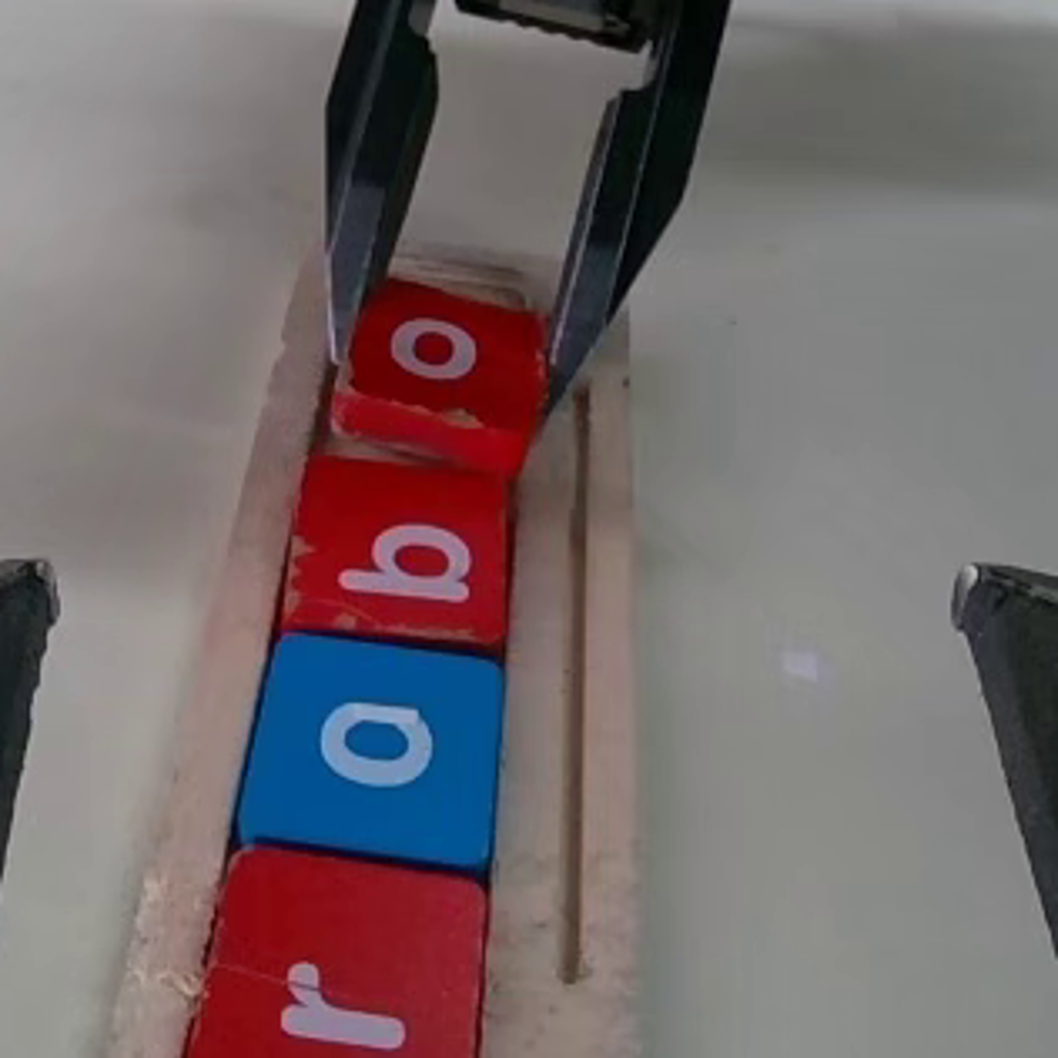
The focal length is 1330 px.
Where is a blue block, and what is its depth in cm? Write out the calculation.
Pixel: (376, 741)
Opposite edges: (257, 738), (496, 765)
Size in pixels = sqrt((496 - 257)**2 + (765 - 738)**2) = 241 px
Physical size ~ 3.1 cm
Depth = focal length * physical size / size in pixels = 1330 * 3.1 / 241 = 17.1 cm
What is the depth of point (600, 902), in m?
0.162
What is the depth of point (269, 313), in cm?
23.0
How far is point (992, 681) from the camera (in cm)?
10.0
